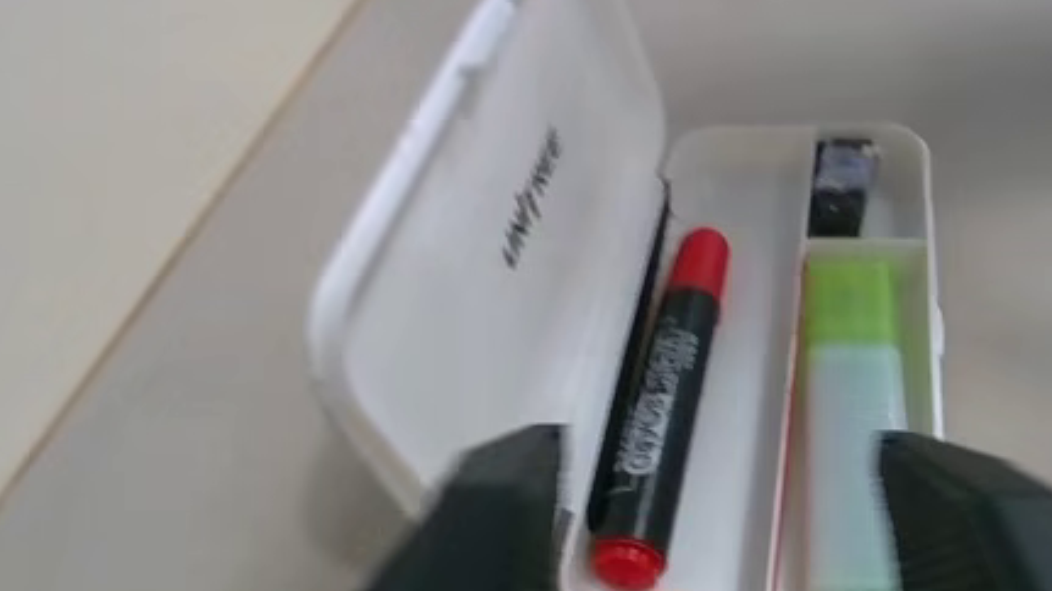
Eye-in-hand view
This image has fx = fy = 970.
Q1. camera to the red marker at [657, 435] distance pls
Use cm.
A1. Roughly 23.2 centimeters.

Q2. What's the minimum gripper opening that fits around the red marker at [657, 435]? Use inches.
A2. Just about 0.6 inches.

